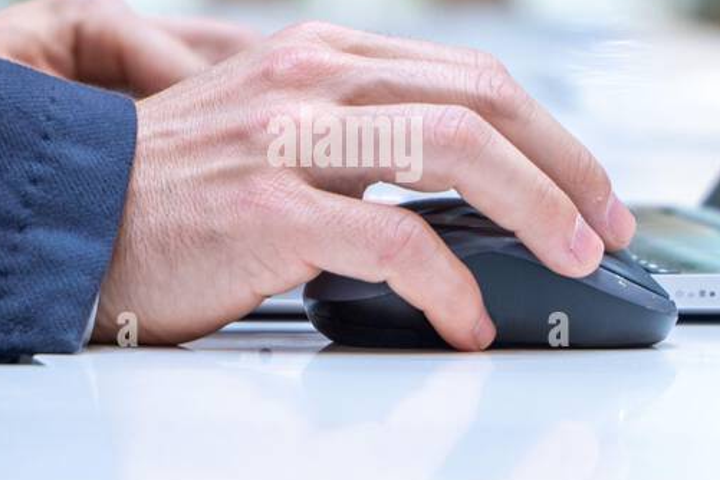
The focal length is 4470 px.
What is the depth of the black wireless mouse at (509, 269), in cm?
123.2
